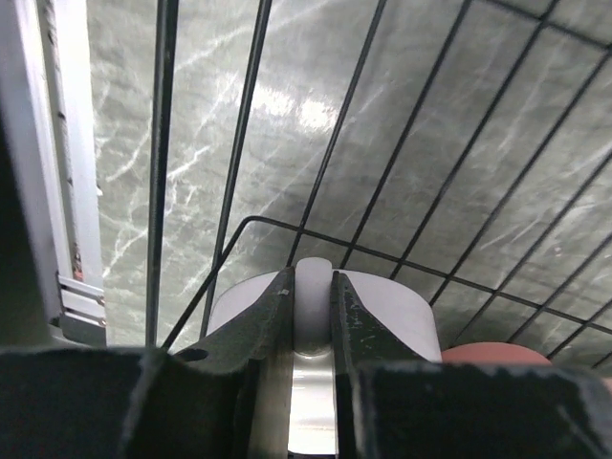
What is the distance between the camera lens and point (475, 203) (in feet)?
0.659

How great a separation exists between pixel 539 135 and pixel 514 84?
0.088 ft

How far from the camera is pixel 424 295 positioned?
244 millimetres

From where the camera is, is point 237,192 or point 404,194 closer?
point 404,194

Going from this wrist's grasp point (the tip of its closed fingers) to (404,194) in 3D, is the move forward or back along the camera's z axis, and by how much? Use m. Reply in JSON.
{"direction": "forward", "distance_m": 0.057}

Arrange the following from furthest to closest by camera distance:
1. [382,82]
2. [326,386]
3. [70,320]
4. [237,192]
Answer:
[70,320] > [237,192] > [382,82] > [326,386]

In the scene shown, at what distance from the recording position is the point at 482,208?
0.663ft

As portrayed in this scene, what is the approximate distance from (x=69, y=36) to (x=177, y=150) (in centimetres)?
7.2

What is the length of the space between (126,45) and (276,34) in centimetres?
7.0

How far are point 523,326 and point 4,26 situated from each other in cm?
32.7

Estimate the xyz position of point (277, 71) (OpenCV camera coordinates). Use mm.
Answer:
(-12, -69, 182)

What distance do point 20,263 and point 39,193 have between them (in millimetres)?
57

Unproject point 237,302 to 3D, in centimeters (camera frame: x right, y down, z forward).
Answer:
(-2.6, 2.8, 15.9)

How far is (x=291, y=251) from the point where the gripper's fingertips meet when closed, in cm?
9.6

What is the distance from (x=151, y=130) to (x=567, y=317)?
0.251 m

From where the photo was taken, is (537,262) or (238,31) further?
(537,262)

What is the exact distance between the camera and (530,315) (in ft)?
0.779

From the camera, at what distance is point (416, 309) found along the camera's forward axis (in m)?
0.167

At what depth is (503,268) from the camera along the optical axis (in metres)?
0.221

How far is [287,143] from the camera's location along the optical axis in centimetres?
20.2

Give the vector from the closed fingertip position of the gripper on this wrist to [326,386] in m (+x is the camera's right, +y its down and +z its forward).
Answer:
(0.003, 0.040, 0.003)

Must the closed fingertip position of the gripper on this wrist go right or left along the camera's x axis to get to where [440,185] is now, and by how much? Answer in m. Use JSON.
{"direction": "right", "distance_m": 0.062}

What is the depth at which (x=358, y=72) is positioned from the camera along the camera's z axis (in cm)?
17.5

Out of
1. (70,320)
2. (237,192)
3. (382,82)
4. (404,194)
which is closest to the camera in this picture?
(382,82)

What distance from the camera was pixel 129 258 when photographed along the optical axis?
0.277 meters

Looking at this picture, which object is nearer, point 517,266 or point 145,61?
point 145,61

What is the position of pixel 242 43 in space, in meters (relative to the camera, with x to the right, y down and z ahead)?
(-0.027, -0.079, 0.178)
